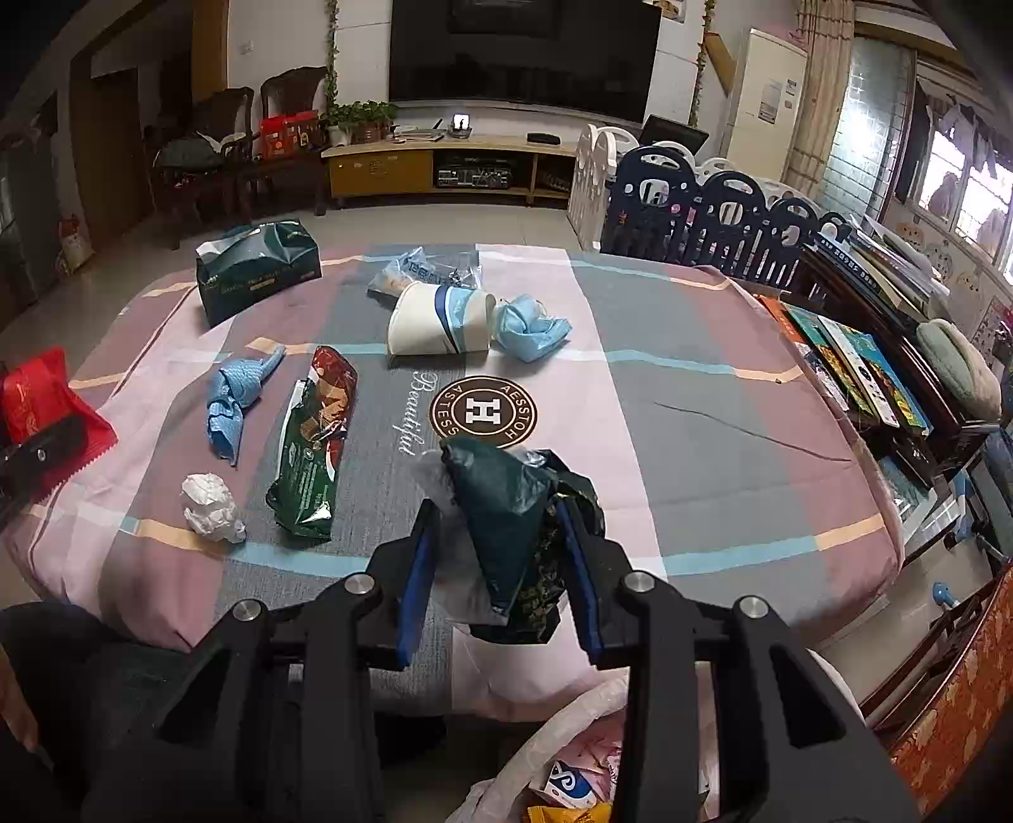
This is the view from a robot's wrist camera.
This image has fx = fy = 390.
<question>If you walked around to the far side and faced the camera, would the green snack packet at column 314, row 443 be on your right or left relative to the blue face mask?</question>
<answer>right</answer>
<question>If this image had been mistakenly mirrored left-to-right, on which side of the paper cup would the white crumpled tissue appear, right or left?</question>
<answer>right</answer>
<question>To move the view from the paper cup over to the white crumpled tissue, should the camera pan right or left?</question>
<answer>left</answer>
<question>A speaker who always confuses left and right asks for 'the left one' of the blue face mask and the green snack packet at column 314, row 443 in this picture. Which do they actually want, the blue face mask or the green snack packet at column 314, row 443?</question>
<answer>the blue face mask</answer>
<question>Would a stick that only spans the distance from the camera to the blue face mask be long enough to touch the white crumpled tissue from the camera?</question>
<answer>yes</answer>
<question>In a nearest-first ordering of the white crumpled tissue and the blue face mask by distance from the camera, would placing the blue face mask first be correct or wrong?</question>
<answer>wrong</answer>
